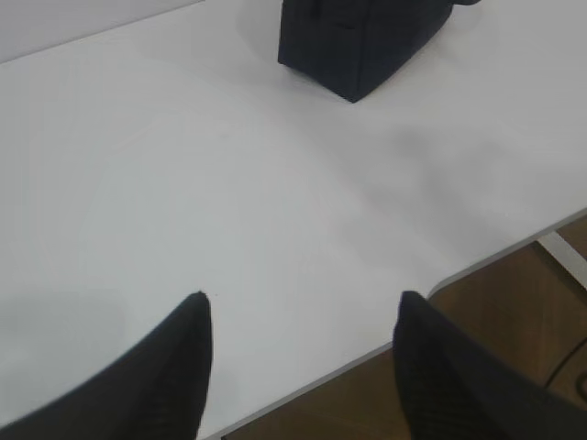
- Work out how far the surface at column 194, row 398 is from the camera's viewpoint. A rough figure will do. Don't use digits.
- ten centimetres
- Quick one: the surface at column 393, row 423 or the surface at column 563, row 287, which is farther out from the camera?
- the surface at column 563, row 287
- distance camera the surface at column 373, row 311
A rough figure will do. Don't use digits.
- thirty-three centimetres
- Let me know the depth of the surface at column 344, row 188. A rough figure will do. Don't use digits.
- forty-one centimetres
